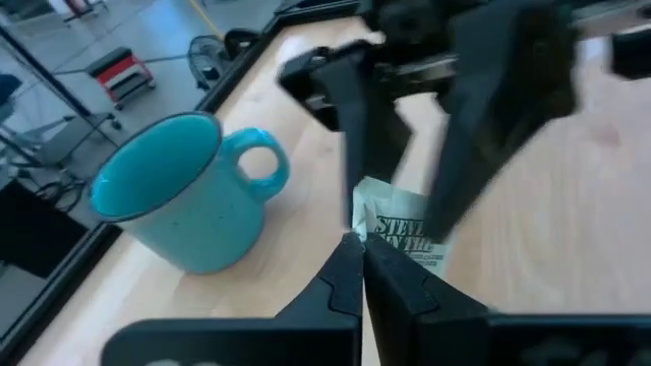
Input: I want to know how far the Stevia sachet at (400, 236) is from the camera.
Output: Approx. 120 mm.
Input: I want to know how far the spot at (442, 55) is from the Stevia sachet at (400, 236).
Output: Approx. 89 mm.
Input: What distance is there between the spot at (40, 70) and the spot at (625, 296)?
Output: Approx. 3055 mm.
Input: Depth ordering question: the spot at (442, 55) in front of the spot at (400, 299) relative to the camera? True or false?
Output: False.
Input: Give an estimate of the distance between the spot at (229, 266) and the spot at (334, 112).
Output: Approx. 161 mm.
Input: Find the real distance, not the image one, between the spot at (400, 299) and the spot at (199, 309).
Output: Approx. 239 mm.
